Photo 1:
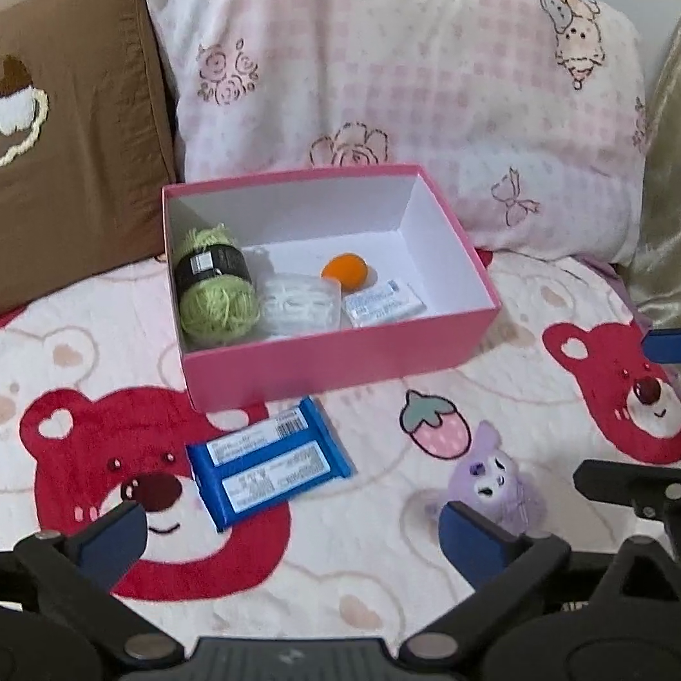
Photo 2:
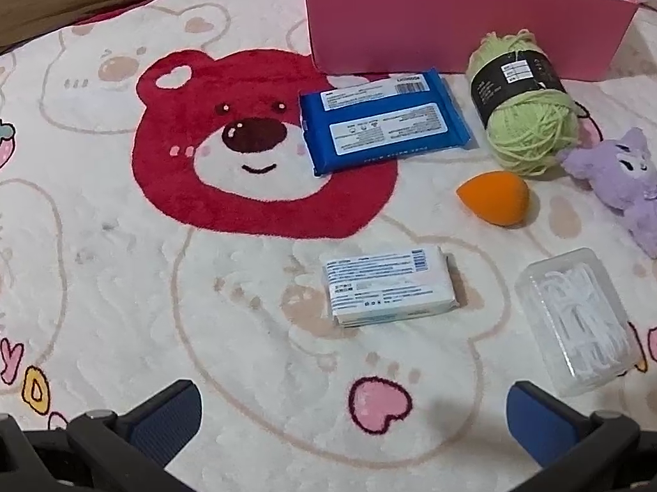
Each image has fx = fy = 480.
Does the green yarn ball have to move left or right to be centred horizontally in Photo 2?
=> Left.
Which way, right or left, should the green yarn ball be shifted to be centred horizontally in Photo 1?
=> Right.
